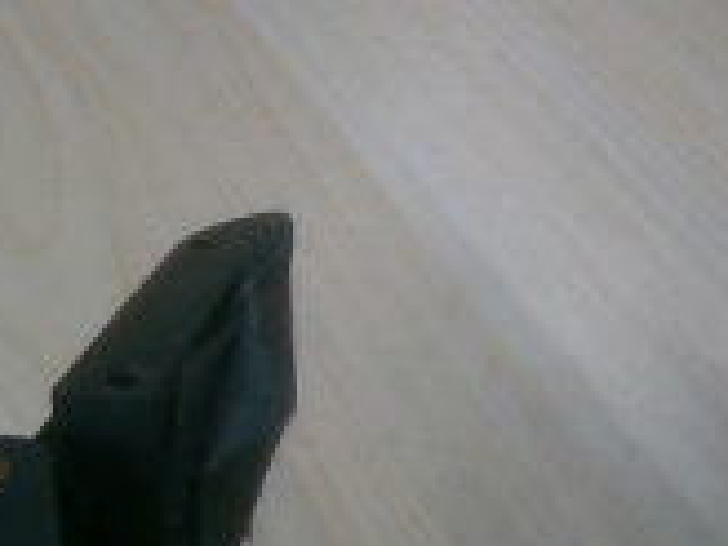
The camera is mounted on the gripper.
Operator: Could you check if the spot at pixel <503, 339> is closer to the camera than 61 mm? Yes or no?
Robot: no
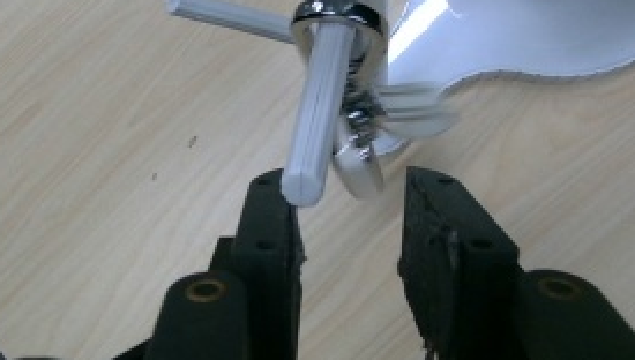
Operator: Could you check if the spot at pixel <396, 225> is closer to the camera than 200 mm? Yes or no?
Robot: no
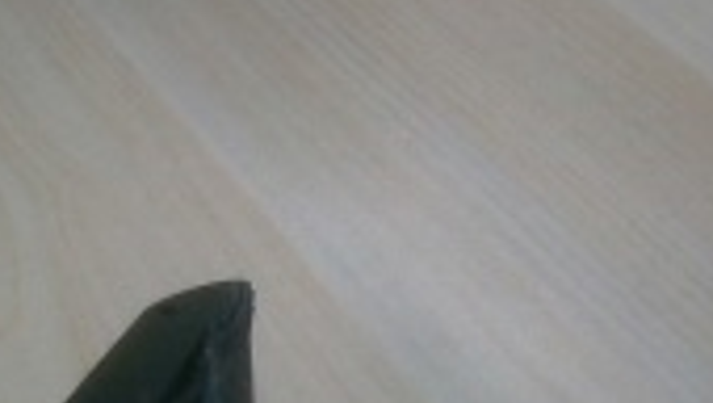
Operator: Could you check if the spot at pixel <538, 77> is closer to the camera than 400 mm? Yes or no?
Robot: yes
